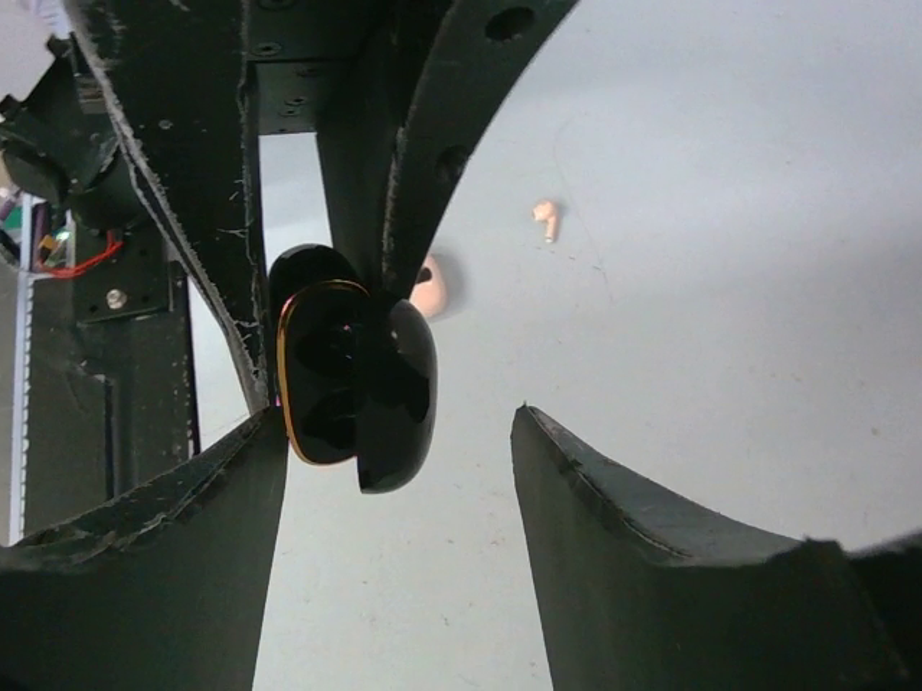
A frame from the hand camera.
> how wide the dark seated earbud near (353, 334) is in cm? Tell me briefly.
It's about 3.4 cm across.
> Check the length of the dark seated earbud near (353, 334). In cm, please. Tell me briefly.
My estimate is 5.2 cm.
